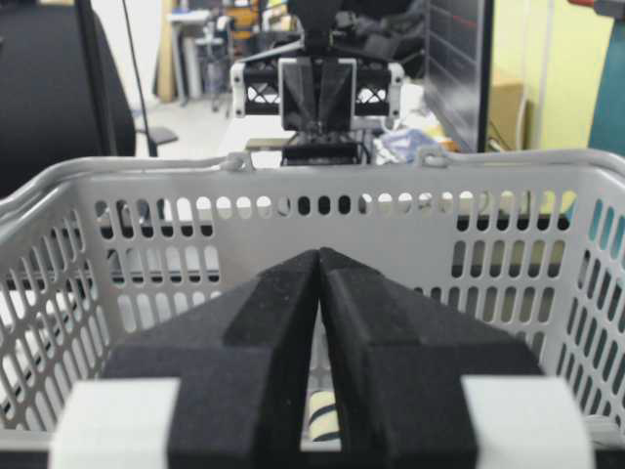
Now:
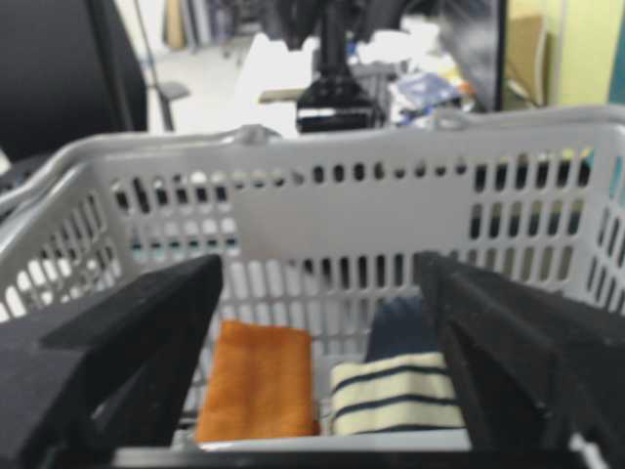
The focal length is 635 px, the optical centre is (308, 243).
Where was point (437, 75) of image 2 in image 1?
[422, 132]
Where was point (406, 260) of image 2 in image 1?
hidden
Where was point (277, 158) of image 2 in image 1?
[263, 187]
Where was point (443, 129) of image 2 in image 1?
[428, 166]
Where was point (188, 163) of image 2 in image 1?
[173, 188]
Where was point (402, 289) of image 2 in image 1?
hidden
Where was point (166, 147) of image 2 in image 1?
[151, 171]
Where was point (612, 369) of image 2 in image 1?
on the gripper
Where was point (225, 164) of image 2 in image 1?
[210, 192]
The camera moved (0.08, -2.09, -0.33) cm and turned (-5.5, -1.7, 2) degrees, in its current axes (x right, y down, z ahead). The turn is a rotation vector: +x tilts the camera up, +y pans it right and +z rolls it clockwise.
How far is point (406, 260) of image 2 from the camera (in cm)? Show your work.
Same point in image 1: hidden, so can't triangulate
Estimated depth ~ 48.7 cm
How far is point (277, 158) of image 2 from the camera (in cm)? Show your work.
Same point in image 1: (263, 187)
Lens distortion: small
Corrected for the turn = (263, 187) rotated by (5.5, 1.7, -2) degrees = (278, 126)
Shift in y = 126 - 158 = -32 px
Pixels from centre = 126 - 243 = -117 px
Depth = (focal length * move down - pixels from centre * move ahead) / shift = (635 * (-2.09) - (-117) * (-0.33)) / (-32) = (-1327.15 - 38.61) / (-32) = -1365.76 / (-32) = 42.7 cm
